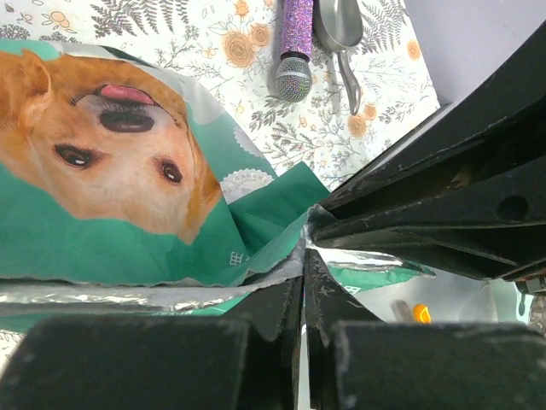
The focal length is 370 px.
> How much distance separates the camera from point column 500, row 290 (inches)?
30.2 inches
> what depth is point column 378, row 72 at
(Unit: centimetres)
61.8 centimetres
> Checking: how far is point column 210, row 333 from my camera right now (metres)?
0.033 metres
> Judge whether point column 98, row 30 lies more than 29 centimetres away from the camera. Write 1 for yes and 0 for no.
1
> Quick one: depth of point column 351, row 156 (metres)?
0.583 metres
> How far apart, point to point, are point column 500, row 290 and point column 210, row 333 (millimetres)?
915 millimetres
